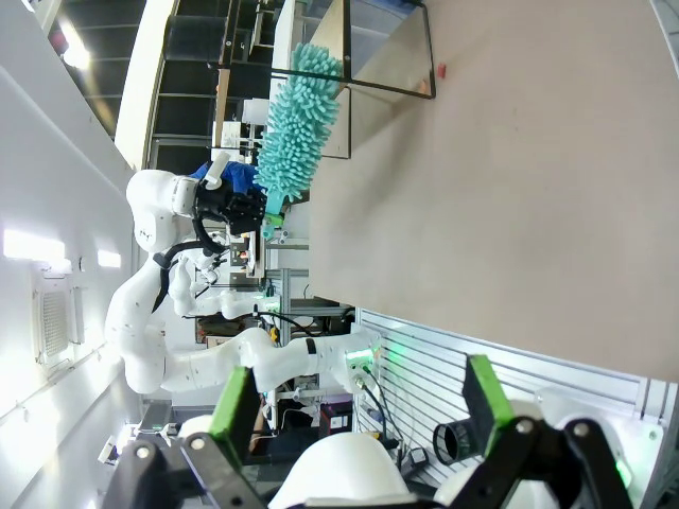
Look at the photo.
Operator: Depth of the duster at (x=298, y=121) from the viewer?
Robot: Around 58.8 centimeters
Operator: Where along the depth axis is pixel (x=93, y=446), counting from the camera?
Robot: Around 300.2 centimeters
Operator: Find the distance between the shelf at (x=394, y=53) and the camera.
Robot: Around 70.7 centimeters
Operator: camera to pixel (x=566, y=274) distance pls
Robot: Around 34.9 centimeters
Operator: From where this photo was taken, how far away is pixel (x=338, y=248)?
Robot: Around 102.9 centimeters
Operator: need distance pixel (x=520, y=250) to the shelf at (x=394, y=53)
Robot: Around 52.0 centimeters
